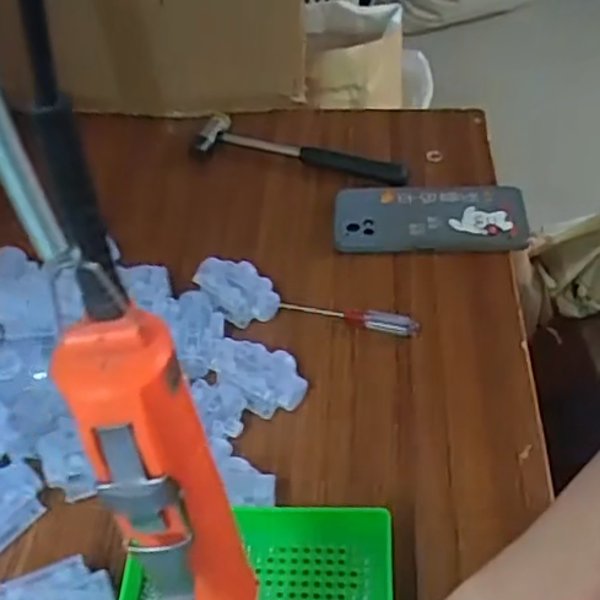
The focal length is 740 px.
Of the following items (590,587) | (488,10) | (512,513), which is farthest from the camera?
(488,10)

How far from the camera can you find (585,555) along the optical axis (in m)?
0.336

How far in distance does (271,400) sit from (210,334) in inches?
3.00

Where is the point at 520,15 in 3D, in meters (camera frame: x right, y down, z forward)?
(0.638, -0.819, 2.189)

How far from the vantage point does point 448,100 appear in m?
2.349

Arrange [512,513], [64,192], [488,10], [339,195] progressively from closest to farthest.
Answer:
1. [64,192]
2. [512,513]
3. [339,195]
4. [488,10]

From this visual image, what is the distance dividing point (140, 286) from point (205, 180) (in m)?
0.186

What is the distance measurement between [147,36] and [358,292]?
34.3 cm

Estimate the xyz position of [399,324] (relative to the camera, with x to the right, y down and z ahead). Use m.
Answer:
(0.075, 0.019, 0.555)

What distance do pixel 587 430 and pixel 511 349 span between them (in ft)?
2.718

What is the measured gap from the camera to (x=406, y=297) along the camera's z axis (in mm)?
581

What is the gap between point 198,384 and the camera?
50.0 cm

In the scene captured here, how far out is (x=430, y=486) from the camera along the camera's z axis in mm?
476

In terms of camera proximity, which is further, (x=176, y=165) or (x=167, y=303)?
(x=176, y=165)

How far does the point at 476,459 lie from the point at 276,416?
13.8 cm

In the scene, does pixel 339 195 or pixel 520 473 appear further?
pixel 339 195

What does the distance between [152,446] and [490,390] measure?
37.0 cm

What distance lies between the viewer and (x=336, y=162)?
2.260ft

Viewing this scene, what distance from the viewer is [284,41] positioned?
843 mm

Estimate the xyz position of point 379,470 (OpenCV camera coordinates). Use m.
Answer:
(0.053, 0.113, 0.486)

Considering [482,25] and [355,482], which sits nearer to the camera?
[355,482]

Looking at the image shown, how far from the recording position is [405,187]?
0.661 m

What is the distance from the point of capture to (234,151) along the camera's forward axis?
28.40 inches
